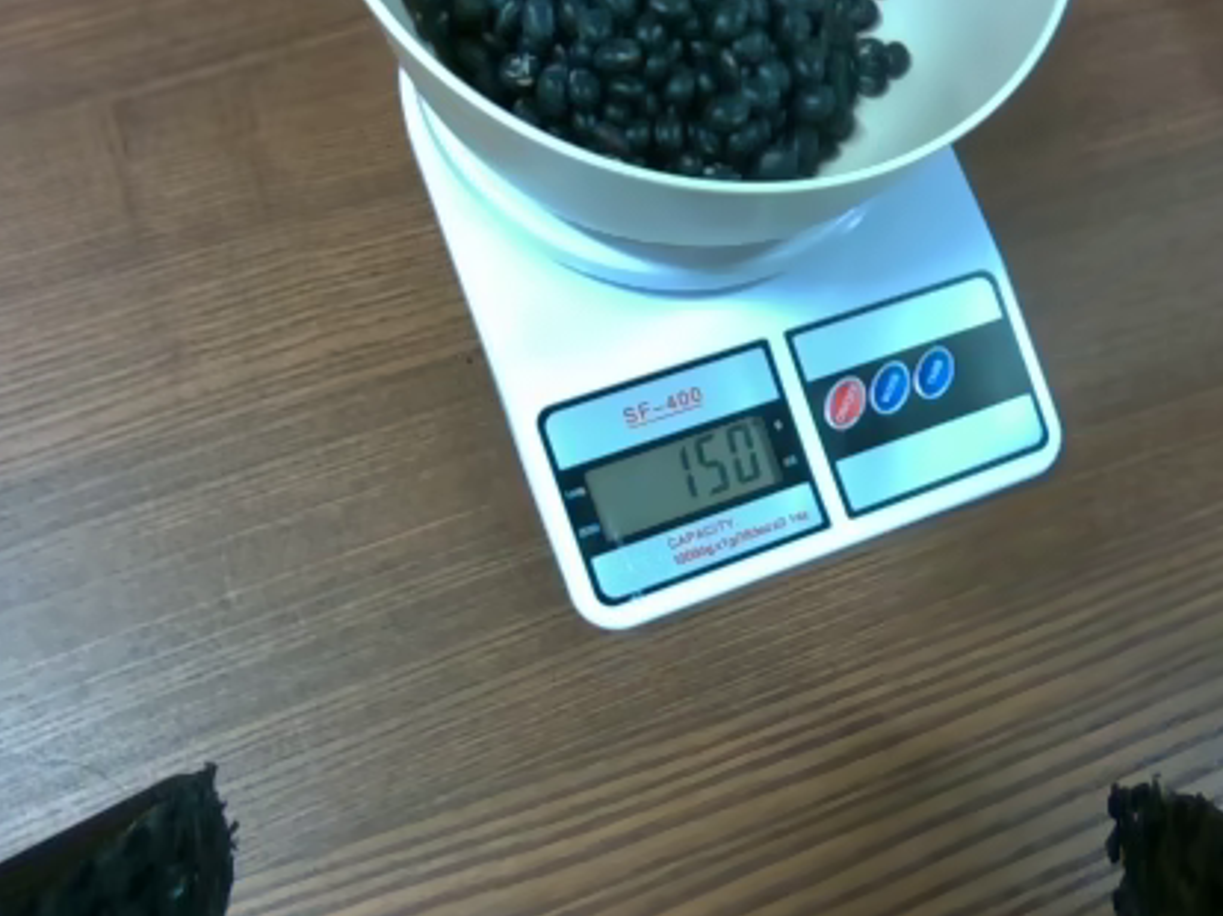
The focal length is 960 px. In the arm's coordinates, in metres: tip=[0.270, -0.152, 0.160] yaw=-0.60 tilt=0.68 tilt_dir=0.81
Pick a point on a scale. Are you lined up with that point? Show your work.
Scale: pixel (946, 447)
Spot straight below the gripper: (607, 751)
Gap right in the picture ≈ 0.094 m
Gap up in the picture ≈ 0.086 m
Picture right, in the arm's axes = (cos(yaw), sin(yaw)) = (cos(-0.60), sin(-0.60)) = (0.825, -0.565)
Picture up, in the arm's axes = (-sin(yaw), cos(yaw)) = (0.565, 0.825)
Move = gap right * picture right + gap up * picture up = 0.094 * (0.825, -0.565) + 0.086 * (0.565, 0.825) = (0.126, 0.018) m
Goal = tip + move = (0.270, -0.152) + (0.126, 0.018) = (0.396, -0.134) m
Length of the move = sqrt(0.126^2 + 0.018^2) = 0.127 m
Lined up (within 0.02 m)? 0.127 >= 0.02, so no
